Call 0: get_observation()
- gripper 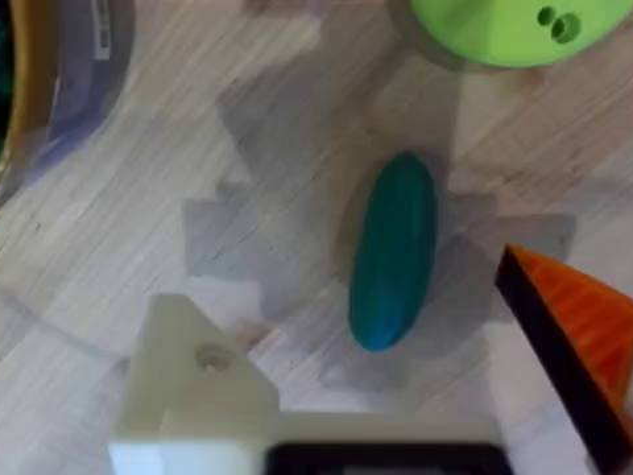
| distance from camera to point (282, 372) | 25 cm |
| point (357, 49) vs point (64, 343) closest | Point (357, 49) |
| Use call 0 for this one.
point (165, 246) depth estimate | 22 cm |
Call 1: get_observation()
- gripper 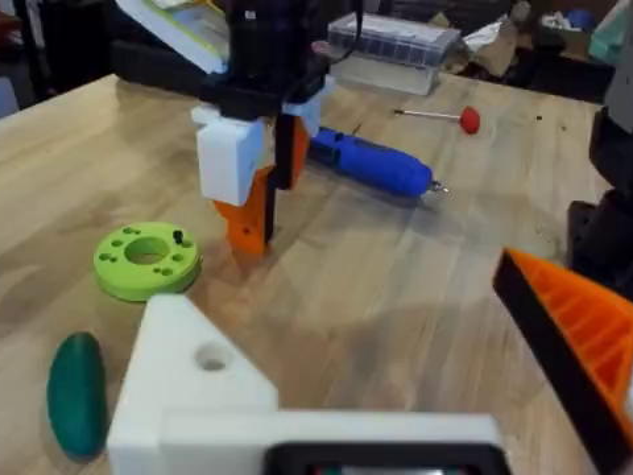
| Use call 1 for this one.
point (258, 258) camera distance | 44 cm |
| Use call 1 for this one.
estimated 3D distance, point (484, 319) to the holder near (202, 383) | 34 cm |
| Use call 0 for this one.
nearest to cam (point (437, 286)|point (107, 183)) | Point (107, 183) |
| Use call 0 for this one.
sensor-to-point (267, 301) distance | 24 cm |
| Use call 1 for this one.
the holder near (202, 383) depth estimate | 12 cm |
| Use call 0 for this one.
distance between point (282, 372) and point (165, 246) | 9 cm |
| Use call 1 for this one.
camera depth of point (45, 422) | 29 cm |
